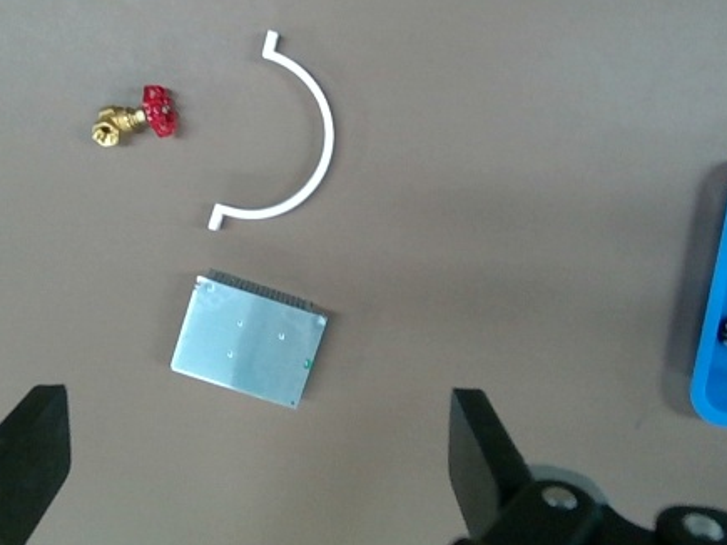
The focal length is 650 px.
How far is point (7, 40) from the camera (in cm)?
63.3
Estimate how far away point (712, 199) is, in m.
0.634
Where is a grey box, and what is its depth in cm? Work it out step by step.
Position in the image: (248, 341)
Opposite edges: (184, 317), (314, 360)
Apparent size = √((314 - 184)² + (360 - 317)²) = 137 px
Physical size ≈ 13.2 cm
Distance = focal length · physical size / apparent size = 650 · 13.2 / 137 = 62.6 cm
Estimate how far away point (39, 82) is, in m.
0.637
